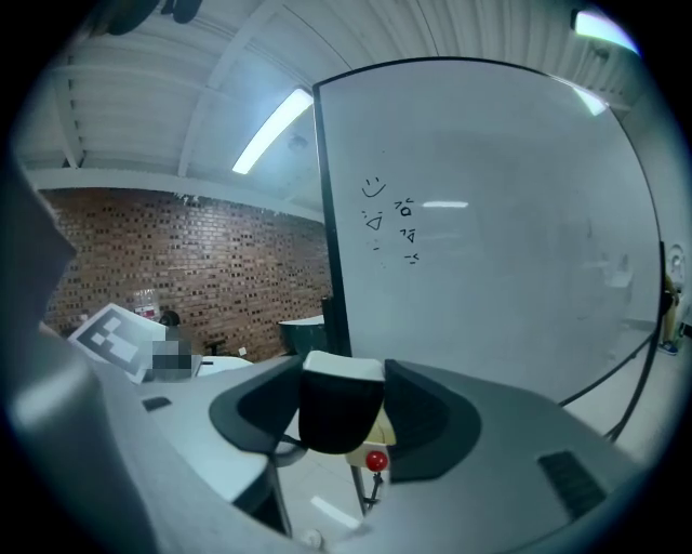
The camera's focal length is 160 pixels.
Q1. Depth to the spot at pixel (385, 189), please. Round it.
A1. 10 in

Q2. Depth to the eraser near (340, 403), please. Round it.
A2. 3 in

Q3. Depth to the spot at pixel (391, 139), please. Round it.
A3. 9 in

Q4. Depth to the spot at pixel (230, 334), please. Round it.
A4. 70 in

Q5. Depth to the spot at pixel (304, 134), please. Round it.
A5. 62 in

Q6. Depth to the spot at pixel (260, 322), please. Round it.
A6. 84 in

